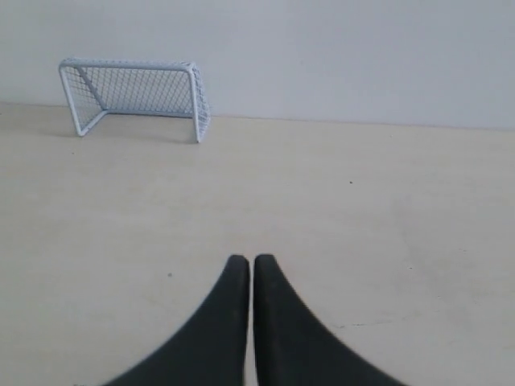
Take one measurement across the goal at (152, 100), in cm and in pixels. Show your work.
True span ≈ 21.0 cm
Opposite edges: (66, 97), (206, 102)
Span in pixels = √((206 - 66)² + (102 - 97)²) = 140 px
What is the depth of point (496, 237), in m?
0.453
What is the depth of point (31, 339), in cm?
35.5
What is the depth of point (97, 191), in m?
0.527
